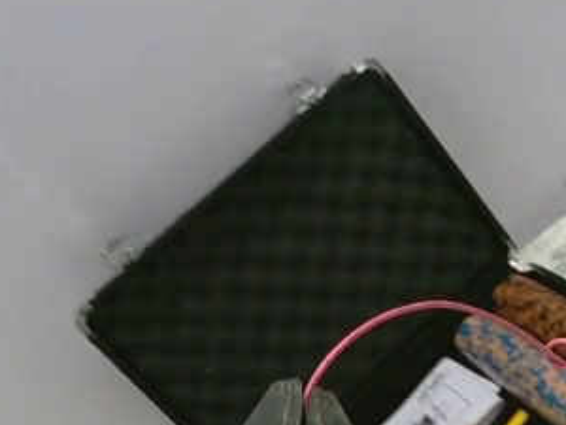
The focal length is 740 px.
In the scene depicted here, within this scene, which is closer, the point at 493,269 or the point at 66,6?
the point at 66,6

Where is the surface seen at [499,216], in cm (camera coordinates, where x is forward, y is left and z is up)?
(67.9, -19.9, -0.4)

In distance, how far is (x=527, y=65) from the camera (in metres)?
0.64

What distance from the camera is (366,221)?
0.59 metres

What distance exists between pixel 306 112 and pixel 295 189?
2.28 inches

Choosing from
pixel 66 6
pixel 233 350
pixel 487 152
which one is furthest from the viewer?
pixel 487 152

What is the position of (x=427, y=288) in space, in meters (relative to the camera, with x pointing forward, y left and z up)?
(0.607, -0.120, -0.063)

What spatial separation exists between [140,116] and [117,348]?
0.573 ft

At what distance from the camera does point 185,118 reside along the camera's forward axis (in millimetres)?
582

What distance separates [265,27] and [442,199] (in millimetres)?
191

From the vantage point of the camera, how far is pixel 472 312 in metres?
0.55

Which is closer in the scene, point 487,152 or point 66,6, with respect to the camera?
point 66,6

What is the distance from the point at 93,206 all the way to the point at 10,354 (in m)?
0.14

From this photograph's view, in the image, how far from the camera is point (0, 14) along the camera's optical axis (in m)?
0.53

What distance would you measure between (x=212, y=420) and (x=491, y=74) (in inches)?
14.55

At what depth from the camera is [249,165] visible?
1.852 feet

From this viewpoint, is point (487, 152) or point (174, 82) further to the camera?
point (487, 152)

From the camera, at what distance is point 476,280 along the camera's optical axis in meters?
0.61

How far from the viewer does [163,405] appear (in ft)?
1.84

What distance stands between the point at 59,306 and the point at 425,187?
12.12 inches

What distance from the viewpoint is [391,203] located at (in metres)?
0.59

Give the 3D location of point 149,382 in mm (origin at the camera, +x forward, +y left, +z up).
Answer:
(560, 102, -130)

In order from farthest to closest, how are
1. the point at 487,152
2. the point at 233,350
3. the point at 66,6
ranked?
the point at 487,152 → the point at 233,350 → the point at 66,6
